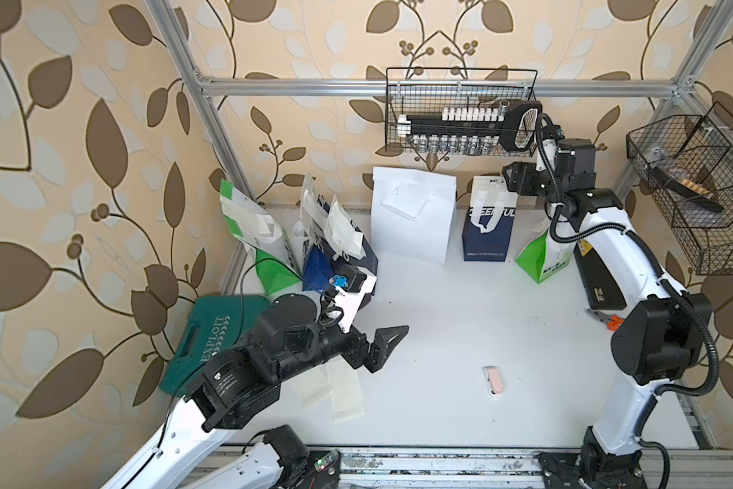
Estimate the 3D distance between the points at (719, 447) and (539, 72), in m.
0.934
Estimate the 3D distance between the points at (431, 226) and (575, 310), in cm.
43.8
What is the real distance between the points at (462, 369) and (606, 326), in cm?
39.2
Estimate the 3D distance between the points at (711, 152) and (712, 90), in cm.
16.6
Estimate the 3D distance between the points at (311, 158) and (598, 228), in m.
0.835
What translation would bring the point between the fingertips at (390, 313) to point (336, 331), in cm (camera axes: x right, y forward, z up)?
-7.2, -9.2, -1.0
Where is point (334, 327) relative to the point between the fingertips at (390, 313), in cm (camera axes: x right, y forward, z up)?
-7.6, -9.1, -0.4
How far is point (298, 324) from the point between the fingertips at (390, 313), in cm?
21.5
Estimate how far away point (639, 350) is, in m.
0.505
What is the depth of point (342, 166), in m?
1.148
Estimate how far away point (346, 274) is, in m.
0.520
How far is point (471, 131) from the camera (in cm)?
86.8
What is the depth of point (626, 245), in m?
0.563
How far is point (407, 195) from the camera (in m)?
1.012
